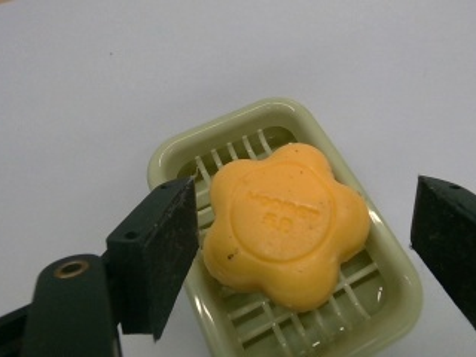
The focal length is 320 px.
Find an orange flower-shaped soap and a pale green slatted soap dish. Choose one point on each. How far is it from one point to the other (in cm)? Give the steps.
Orange flower-shaped soap: at (289, 229), depth ≈ 11.6 cm
Pale green slatted soap dish: at (368, 316), depth ≈ 13.5 cm
Gap in the image plane ≈ 5.2 cm
Depth gap = 13.5 - 11.6 = 1.9 cm
Straight-line distance = √(gap in the image plane² + depth gap²) = √(5.2² + 1.9²) = 5.5 cm
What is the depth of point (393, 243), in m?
0.134
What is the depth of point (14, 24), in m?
0.241
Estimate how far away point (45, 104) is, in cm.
20.9
